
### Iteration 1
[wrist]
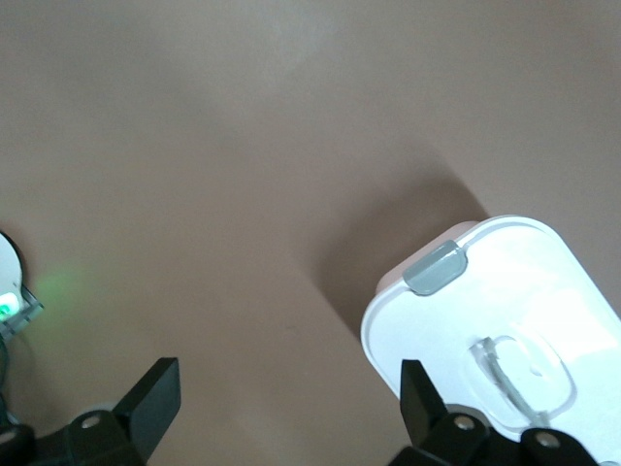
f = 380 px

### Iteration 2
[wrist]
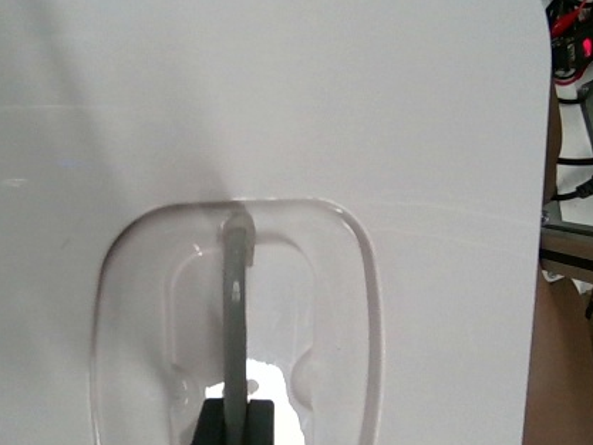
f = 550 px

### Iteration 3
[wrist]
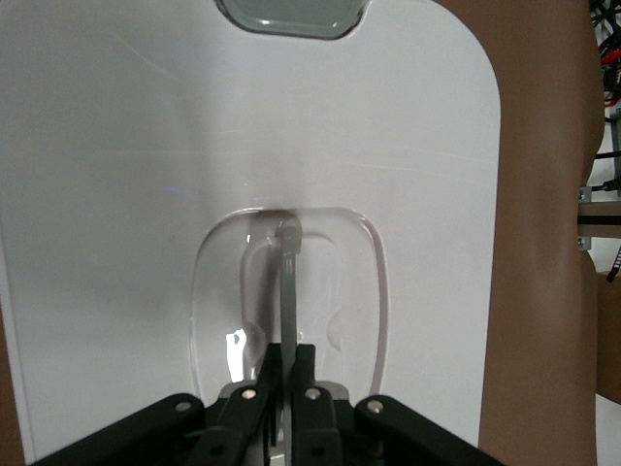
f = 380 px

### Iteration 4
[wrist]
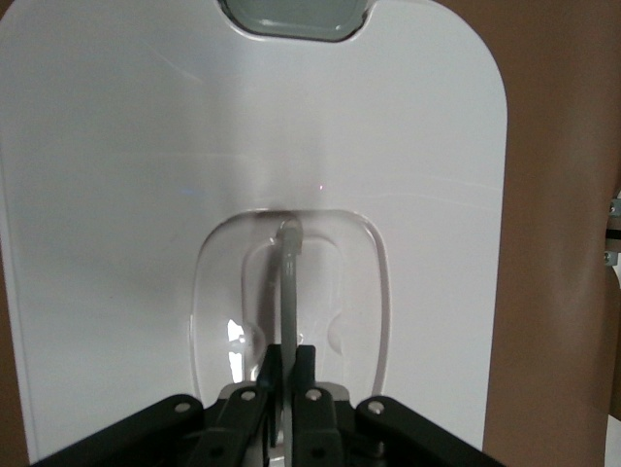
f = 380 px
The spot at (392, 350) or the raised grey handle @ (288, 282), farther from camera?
The spot at (392, 350).
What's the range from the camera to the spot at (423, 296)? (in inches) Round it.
8in.
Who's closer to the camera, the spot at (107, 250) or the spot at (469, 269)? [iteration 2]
The spot at (107, 250).
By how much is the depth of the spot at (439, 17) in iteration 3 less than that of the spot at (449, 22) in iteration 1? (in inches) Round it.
12in.
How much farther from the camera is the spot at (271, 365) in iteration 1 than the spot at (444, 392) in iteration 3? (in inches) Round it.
15in.
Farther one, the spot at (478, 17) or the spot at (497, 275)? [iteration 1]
The spot at (478, 17).
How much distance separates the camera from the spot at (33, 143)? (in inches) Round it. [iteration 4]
6in.
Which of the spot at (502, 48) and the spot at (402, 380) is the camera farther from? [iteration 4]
The spot at (502, 48).
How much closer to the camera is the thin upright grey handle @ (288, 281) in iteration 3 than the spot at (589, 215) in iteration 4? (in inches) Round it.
10in.
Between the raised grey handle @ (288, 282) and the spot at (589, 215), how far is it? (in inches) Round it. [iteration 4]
16in.
